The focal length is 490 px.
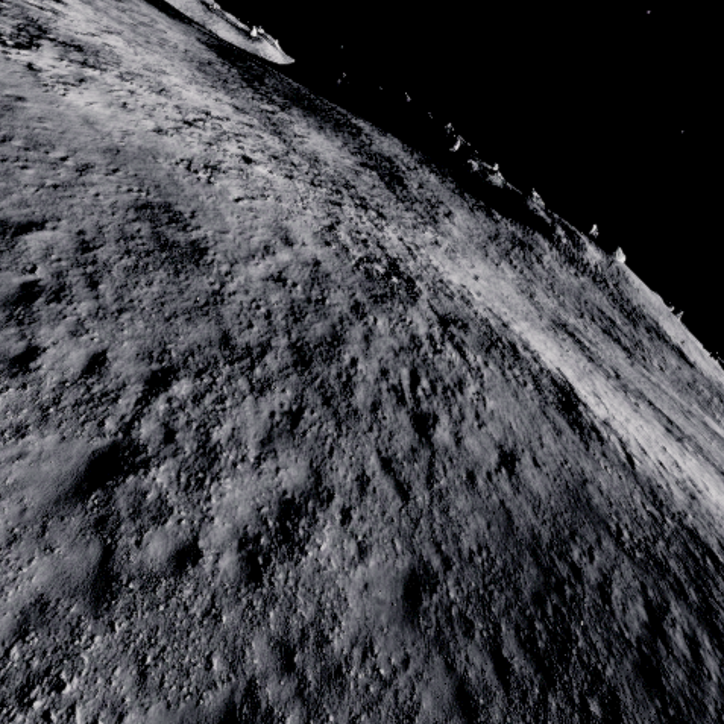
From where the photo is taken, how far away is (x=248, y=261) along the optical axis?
14.9 meters

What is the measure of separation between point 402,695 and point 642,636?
6.98 metres

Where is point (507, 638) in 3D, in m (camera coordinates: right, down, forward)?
(2.72, 5.17, 9.39)

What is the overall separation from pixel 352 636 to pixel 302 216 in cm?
1734

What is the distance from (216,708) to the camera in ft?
20.2

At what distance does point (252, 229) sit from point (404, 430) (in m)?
9.07

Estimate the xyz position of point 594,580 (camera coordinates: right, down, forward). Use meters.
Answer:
(5.57, 5.23, 12.08)

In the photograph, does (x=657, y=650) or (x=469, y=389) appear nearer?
(x=657, y=650)

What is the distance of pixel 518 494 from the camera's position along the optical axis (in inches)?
524

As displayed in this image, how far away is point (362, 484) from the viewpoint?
10407 mm

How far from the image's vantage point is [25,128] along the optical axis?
13.1 m

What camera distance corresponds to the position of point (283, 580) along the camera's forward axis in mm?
7848

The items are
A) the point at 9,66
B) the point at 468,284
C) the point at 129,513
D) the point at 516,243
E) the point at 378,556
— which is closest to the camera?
the point at 129,513

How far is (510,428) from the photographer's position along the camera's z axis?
1606 centimetres

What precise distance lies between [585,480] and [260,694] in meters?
12.8

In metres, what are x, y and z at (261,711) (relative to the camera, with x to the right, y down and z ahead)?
(-1.31, 4.52, 6.39)

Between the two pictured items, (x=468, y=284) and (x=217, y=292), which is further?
(x=468, y=284)

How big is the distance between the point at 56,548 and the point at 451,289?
2392 centimetres

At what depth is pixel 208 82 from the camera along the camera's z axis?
39.7 m

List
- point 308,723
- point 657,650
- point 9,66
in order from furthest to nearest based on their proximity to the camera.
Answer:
point 9,66 > point 657,650 > point 308,723

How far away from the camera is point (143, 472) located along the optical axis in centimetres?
787

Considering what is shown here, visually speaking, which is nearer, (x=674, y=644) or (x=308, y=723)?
(x=308, y=723)

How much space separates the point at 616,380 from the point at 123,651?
132ft
